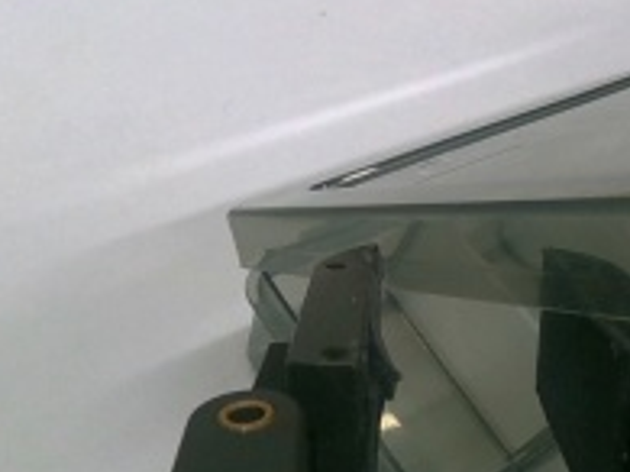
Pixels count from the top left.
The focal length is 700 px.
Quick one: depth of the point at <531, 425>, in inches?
7.1 inches
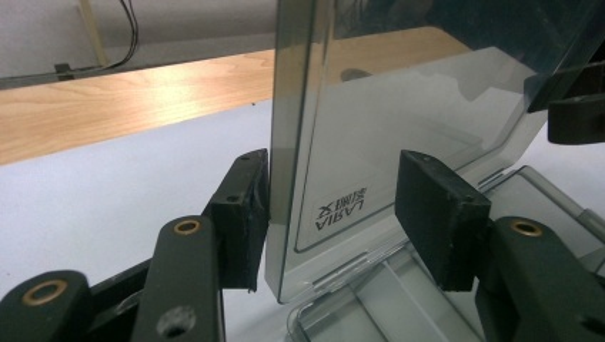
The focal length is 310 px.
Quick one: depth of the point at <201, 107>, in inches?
10.7 inches
